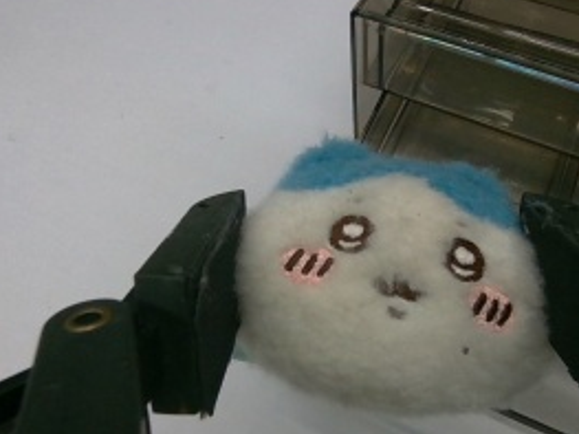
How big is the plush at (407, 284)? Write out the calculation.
Real size ≈ 5.0 cm
Edge pixels: (241, 251), (541, 311)
Size in the image = √((541 − 241)² + (311 − 251)²) = 306 px
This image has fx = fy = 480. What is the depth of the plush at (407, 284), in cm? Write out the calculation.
Depth = focal length × real size ÷ size in the image = 480 × 5.0 ÷ 306 = 7.8 cm
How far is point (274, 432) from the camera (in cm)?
17.9
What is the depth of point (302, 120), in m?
0.252
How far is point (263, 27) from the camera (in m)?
0.290
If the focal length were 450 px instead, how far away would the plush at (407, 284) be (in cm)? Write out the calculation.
Depth = focal length × real size ÷ size in the image = 450 × 5.0 ÷ 306 = 7.4 cm
